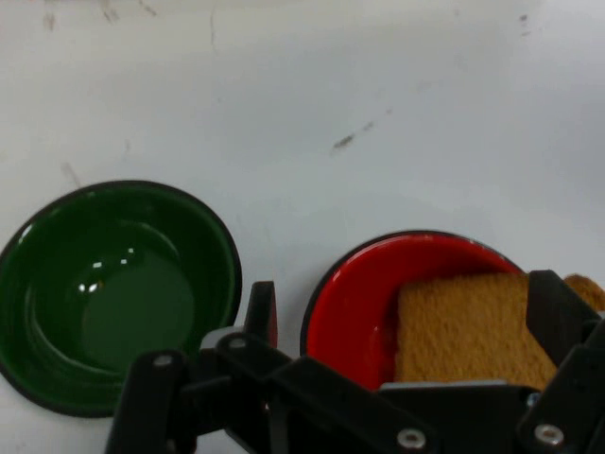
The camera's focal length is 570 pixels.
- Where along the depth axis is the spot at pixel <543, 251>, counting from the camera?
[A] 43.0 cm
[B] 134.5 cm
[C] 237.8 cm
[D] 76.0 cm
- A
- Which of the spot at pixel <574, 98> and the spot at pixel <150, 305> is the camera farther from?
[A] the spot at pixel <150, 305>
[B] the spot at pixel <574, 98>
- B
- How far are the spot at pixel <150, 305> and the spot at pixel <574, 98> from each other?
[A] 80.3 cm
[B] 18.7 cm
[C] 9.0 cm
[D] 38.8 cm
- D
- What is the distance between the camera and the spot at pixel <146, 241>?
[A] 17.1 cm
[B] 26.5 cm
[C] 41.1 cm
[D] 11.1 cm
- C
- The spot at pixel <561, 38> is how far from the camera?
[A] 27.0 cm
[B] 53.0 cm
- B
